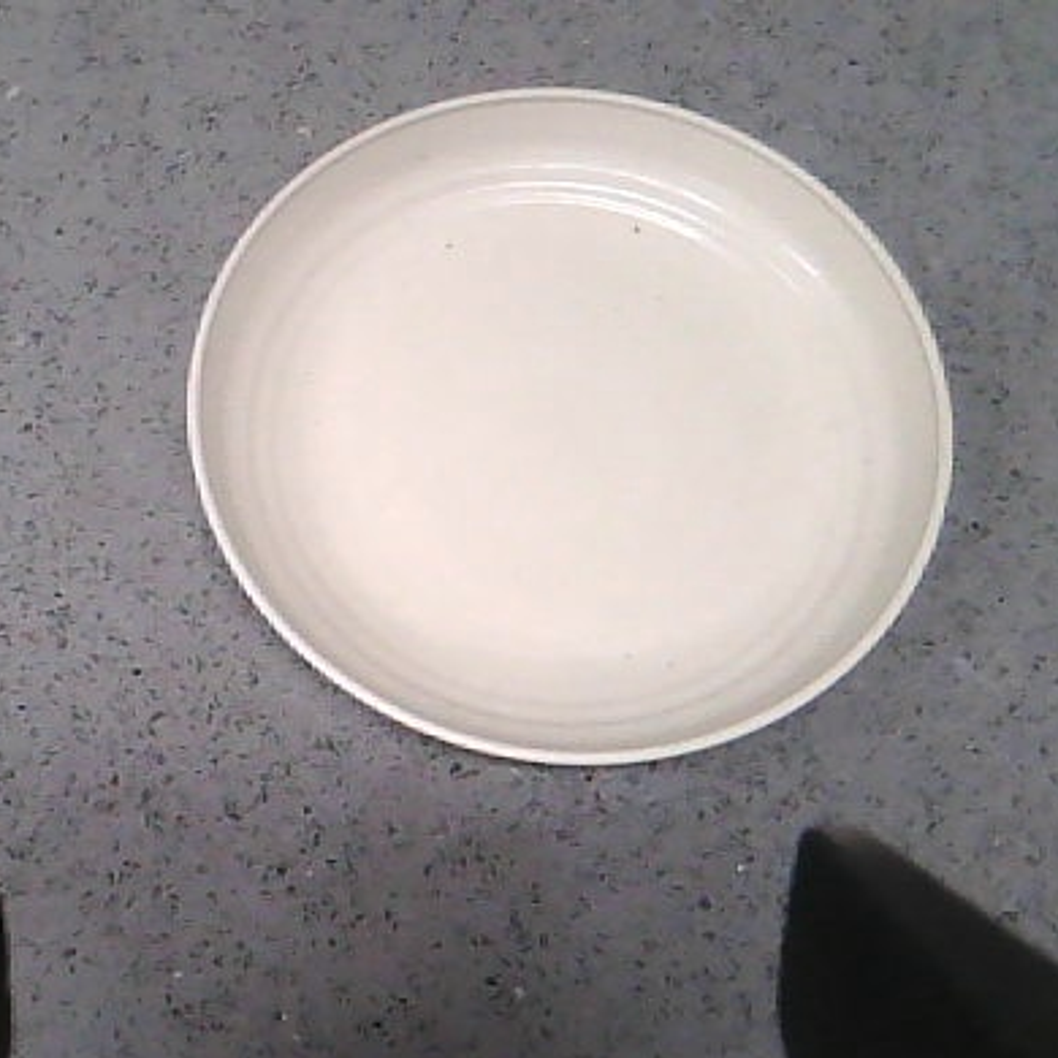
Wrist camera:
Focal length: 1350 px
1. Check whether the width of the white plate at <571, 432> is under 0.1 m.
no
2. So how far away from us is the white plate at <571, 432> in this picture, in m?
0.365 m
